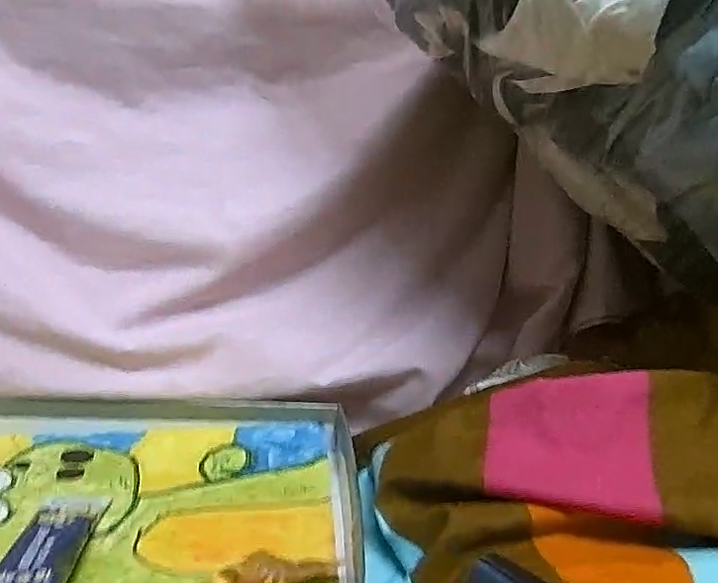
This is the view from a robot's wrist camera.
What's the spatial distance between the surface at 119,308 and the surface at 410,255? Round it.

23 cm

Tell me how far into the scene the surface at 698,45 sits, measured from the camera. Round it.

32 cm

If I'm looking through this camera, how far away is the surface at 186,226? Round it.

54 cm

